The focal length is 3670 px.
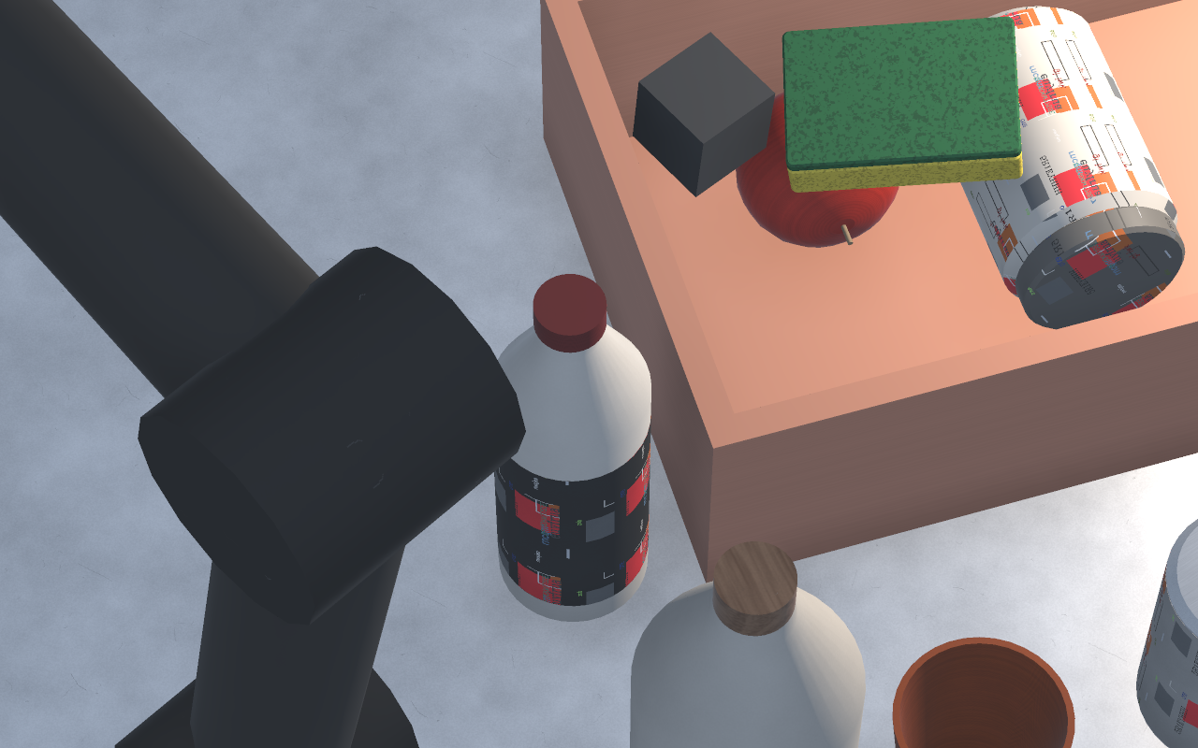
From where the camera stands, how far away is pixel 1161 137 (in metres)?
1.788

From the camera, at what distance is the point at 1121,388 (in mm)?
1622

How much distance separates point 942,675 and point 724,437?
5.36 inches

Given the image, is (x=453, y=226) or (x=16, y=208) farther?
(x=453, y=226)

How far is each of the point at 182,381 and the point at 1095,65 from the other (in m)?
0.713

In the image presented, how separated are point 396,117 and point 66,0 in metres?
0.182

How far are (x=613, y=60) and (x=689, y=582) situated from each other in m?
0.255

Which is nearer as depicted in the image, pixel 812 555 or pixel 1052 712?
pixel 1052 712

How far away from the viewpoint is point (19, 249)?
175.7 centimetres

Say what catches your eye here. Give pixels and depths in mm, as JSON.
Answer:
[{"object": "sponge", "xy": [901, 105], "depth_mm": 1660}, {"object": "bottle", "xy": [576, 459], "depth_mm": 1529}]

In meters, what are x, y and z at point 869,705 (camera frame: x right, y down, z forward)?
(0.120, 0.147, 1.627)

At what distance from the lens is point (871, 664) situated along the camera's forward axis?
5.374 ft

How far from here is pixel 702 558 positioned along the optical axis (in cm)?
165.3

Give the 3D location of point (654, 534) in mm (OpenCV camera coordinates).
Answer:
(25, 73, 1673)

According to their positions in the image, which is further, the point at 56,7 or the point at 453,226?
the point at 453,226

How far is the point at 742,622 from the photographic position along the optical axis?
1.305 meters

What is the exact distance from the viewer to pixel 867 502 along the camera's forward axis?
5.380ft

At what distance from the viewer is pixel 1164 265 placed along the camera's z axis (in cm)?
169.5
